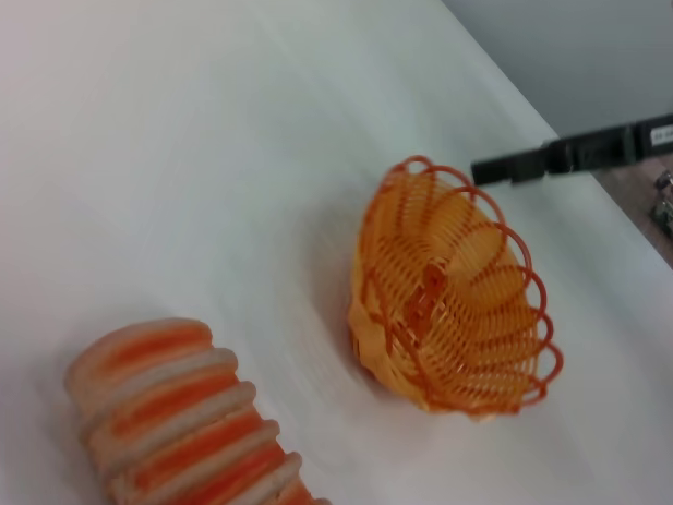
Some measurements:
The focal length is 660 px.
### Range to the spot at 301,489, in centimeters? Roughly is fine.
~26 cm

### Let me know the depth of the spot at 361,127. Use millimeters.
~506 mm

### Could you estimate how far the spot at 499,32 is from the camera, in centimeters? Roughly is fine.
~82 cm

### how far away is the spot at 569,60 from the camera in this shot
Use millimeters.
~801 mm

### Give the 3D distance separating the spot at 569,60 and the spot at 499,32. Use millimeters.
~91 mm

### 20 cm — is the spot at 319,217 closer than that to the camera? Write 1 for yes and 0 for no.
0

